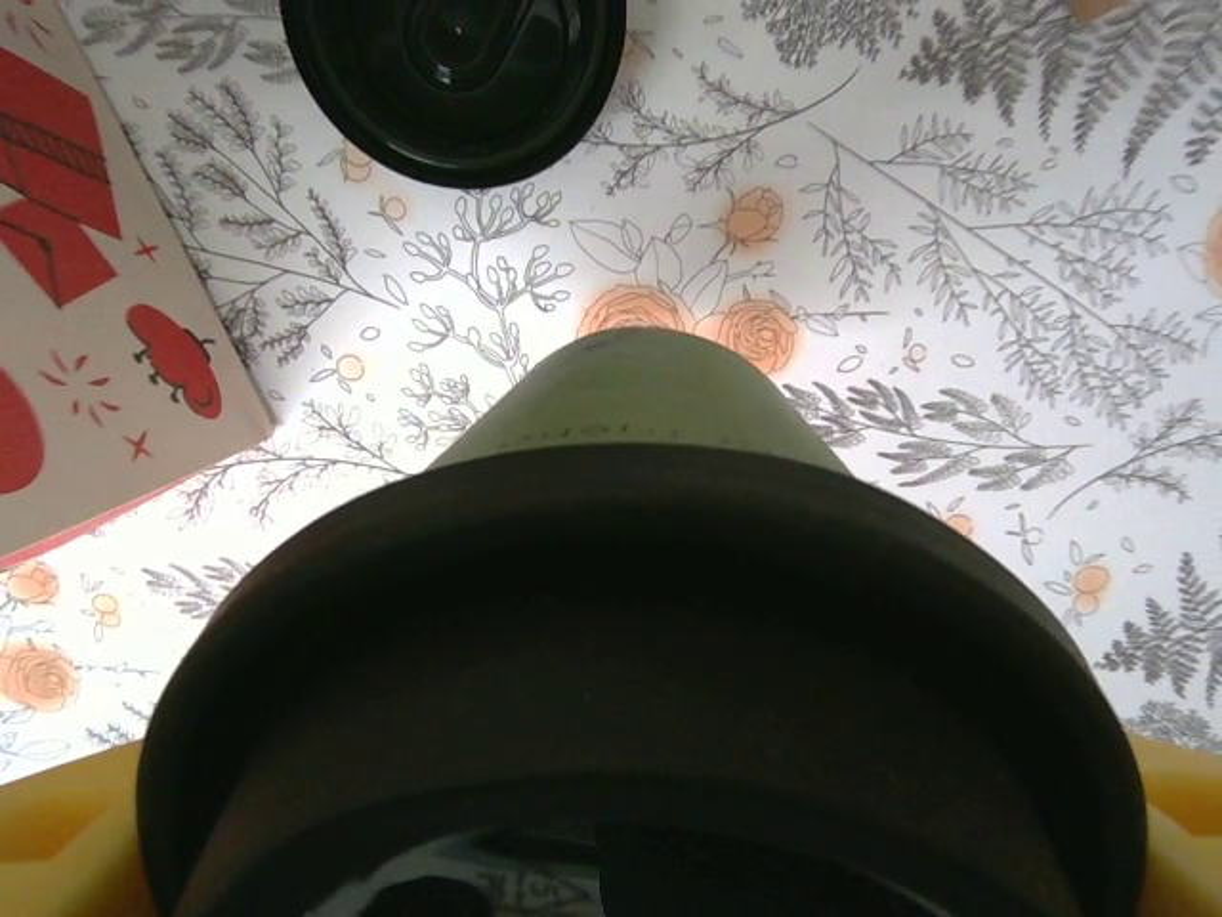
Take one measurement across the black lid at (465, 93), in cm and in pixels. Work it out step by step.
Real size ≈ 8.0 cm
Edge pixels: (312, 93), (608, 93)
Size in pixels = 608 - 312 = 296 px
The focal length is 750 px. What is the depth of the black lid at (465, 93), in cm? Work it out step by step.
Distance = focal length * real size / size in pixels = 750 * 8.0 / 296 = 20.3 cm
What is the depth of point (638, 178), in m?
0.24
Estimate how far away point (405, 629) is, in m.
0.06
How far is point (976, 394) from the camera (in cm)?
26.2
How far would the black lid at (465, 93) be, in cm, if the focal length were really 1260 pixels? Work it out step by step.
Distance = focal length * real size / size in pixels = 1260 * 8.0 / 296 = 34.1 cm
